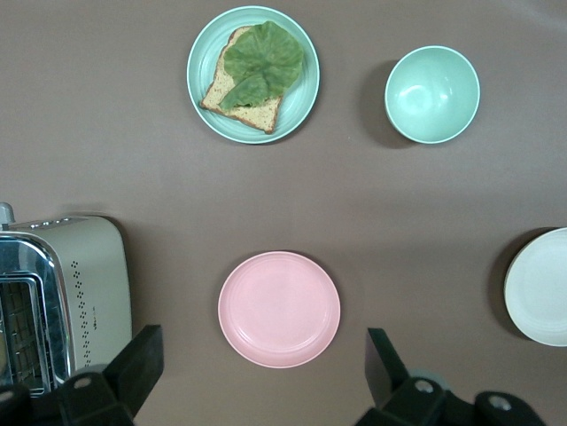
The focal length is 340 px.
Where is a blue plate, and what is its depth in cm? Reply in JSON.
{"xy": [299, 98], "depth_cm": 52.6}
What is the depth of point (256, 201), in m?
0.557
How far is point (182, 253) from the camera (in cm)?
56.8
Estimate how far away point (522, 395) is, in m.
0.592
